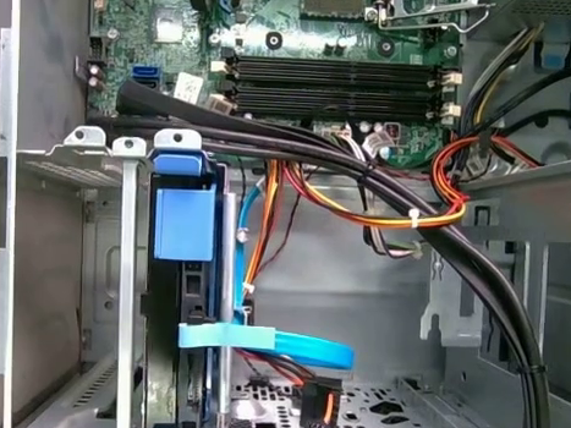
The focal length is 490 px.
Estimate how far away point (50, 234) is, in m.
0.269
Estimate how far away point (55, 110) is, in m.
0.262
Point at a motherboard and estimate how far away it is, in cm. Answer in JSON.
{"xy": [270, 36], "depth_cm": 31.6}
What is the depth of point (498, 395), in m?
0.264
